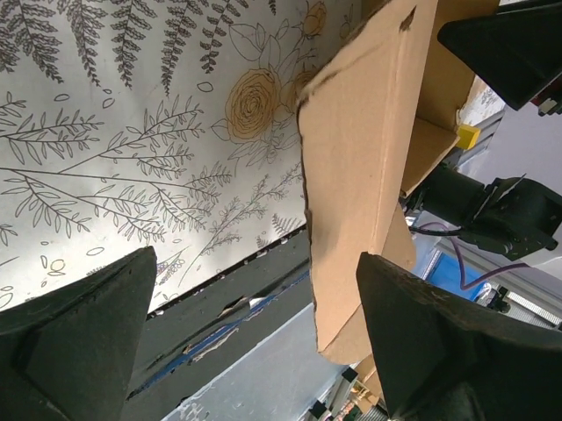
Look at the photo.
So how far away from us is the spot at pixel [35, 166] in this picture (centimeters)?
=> 13cm.
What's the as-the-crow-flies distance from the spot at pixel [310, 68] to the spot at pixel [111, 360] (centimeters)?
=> 18cm.
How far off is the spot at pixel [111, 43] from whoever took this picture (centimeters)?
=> 13cm.
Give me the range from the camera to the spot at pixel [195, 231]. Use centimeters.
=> 21cm.
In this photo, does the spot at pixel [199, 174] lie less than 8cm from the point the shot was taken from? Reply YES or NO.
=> NO.
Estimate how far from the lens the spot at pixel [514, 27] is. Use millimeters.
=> 246mm.
